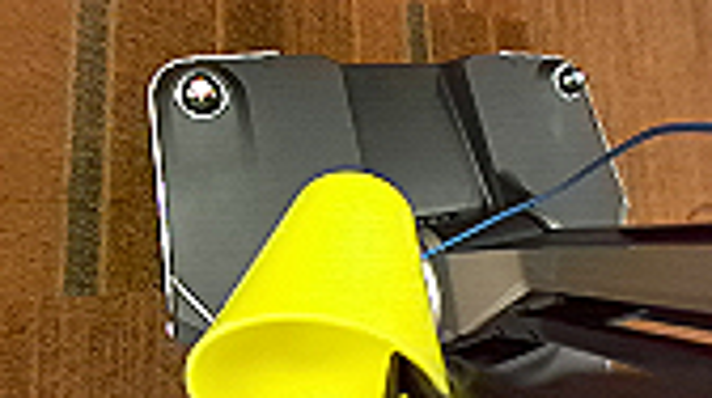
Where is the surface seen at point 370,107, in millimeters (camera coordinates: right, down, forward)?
(21, -131, 549)

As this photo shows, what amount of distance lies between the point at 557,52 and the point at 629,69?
0.267 meters

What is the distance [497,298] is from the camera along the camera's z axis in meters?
0.295

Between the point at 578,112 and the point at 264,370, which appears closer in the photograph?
the point at 264,370

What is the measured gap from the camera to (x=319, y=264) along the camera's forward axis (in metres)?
0.116

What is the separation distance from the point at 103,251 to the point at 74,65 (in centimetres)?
32.3

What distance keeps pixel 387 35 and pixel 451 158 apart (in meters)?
0.428

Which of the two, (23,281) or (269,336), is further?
(23,281)

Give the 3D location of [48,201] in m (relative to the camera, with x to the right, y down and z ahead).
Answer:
(-0.497, 0.003, 0.622)

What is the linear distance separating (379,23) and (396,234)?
2.702 feet

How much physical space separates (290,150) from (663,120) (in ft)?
4.017

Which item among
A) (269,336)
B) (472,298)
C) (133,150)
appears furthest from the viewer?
(133,150)

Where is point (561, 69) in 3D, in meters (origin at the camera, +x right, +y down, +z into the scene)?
(0.326, -0.205, 0.609)

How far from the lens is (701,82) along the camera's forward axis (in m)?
1.233

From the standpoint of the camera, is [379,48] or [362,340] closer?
[362,340]

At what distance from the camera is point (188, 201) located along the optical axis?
1.476ft

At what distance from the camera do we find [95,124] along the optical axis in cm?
65.3

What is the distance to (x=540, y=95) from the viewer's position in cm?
60.2

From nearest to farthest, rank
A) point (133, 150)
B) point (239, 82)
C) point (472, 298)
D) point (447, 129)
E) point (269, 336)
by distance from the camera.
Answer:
point (269, 336), point (472, 298), point (239, 82), point (447, 129), point (133, 150)

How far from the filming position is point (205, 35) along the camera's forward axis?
729 millimetres

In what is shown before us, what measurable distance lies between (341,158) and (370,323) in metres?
0.428

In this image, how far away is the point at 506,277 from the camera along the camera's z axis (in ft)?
0.967

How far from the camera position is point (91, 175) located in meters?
0.642
